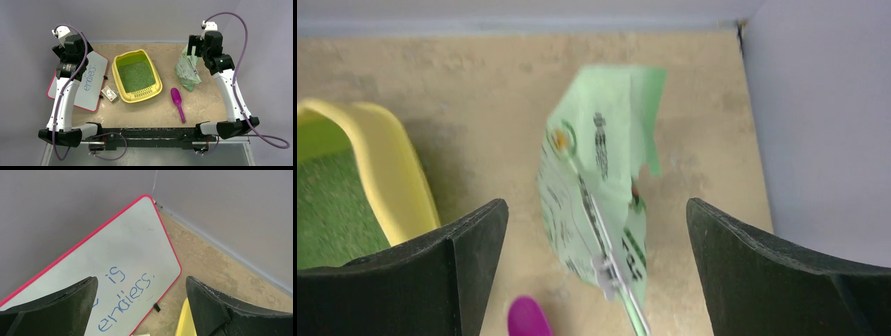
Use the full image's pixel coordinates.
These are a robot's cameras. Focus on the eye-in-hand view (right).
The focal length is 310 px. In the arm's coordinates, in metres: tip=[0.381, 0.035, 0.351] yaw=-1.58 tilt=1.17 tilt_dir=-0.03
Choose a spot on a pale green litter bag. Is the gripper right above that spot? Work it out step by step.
Pale green litter bag: at (598, 175)
Going straight down, the gripper lands at: (591, 232)
Offset right in the picture ≈ 0.006 m
Offset up in the picture ≈ 0.057 m
Picture right, in the arm's axes = (cos(yaw), sin(yaw)) = (cos(-1.58), sin(-1.58)) = (-0.009, -1.000)
Picture up, in the arm's axes = (-sin(yaw), cos(yaw)) = (1.000, -0.009)
Move = offset right · picture right + offset up · picture up = 0.006 · (-0.009, -1.000) + 0.057 · (1.000, -0.009) = (0.057, -0.007) m
Target = tip + move = (0.381, 0.035) + (0.057, -0.007) = (0.438, 0.028) m
Length of the move = √(0.057² + (-0.007)²) = 0.057 m
Lined up (within 0.02 m)? 0.057 ≥ 0.02, so no
